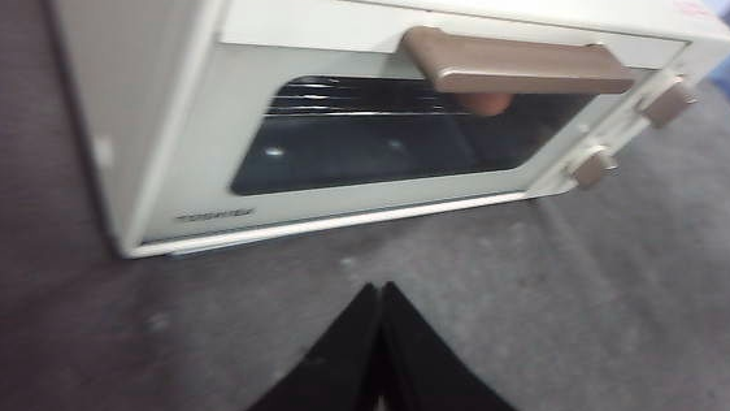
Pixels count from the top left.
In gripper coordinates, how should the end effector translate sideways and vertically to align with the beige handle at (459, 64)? You'd move 1.2 in to the right and 0.9 in up.
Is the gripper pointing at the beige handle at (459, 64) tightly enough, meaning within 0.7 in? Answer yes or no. no
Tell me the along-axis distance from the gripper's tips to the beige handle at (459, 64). I'd say 4.9 in.
